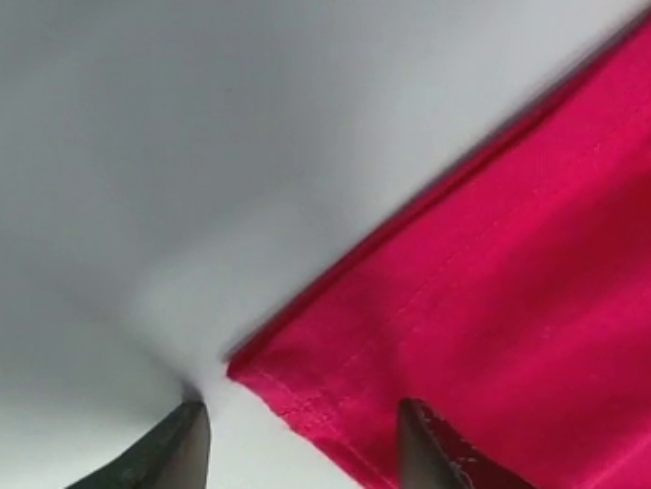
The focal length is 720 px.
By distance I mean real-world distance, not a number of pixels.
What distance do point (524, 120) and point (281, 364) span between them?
0.210 ft

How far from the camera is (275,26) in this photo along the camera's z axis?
0.100 metres

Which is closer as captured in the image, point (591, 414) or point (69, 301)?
point (69, 301)

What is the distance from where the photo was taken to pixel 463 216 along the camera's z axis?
137mm

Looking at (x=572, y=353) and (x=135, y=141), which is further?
(x=572, y=353)

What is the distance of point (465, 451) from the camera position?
0.109 m

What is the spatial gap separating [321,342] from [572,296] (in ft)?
0.178

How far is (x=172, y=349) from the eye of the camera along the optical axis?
130 mm

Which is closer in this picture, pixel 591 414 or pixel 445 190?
pixel 445 190

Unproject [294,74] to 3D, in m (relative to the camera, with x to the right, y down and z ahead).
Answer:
(-0.005, -0.024, 0.106)

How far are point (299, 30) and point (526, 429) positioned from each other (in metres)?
0.107

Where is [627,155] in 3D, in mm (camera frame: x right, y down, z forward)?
(58, -17, 143)

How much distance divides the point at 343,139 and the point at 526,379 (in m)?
0.075

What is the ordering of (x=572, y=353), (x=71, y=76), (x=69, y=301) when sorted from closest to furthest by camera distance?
1. (x=71, y=76)
2. (x=69, y=301)
3. (x=572, y=353)

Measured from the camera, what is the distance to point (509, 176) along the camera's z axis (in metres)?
0.135

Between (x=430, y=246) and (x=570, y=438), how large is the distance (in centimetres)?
6.3

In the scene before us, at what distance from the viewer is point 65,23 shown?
8.8 cm

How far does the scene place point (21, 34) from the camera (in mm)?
86

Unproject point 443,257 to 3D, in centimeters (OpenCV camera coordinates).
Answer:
(2.3, 0.3, 14.1)

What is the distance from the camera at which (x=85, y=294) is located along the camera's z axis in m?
0.113

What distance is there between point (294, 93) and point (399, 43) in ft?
0.057

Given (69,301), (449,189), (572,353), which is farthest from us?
(572,353)

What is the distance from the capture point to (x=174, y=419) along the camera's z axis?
0.412ft
